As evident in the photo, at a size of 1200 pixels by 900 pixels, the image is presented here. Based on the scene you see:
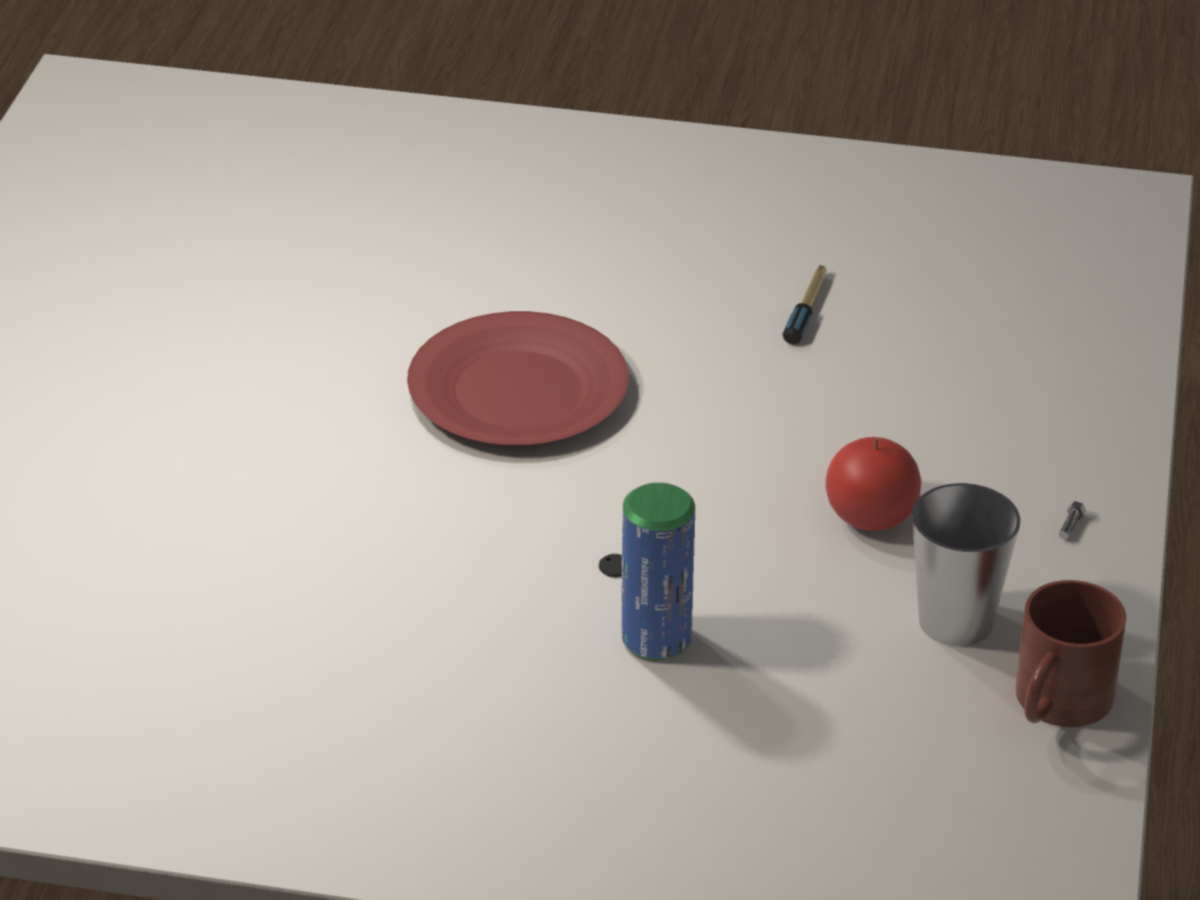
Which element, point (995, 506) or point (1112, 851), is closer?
point (1112, 851)

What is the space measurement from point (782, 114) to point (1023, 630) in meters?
2.216

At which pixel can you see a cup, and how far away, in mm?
[962, 559], 2211 mm

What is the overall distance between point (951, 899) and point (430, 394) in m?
0.669

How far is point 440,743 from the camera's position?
219.5 centimetres

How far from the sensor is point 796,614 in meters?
2.306

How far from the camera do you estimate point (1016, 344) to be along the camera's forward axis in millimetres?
2576

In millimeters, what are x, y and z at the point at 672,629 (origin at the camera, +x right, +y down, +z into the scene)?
(54, 133, 2245)

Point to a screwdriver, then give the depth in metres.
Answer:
(803,310), 2.584 metres

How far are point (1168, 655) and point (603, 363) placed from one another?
1.147m

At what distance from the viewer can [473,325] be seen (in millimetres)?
2570

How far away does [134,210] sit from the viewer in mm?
2732

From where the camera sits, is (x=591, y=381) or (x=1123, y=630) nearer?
(x=1123, y=630)

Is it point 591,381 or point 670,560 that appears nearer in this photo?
point 670,560

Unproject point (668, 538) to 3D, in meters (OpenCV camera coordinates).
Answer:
(0.049, 0.064, 2.188)

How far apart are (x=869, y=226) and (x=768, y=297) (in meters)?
0.145

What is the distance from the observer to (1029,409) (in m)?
2.506

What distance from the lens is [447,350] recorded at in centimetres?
254.7

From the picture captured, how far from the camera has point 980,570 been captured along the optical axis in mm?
2220
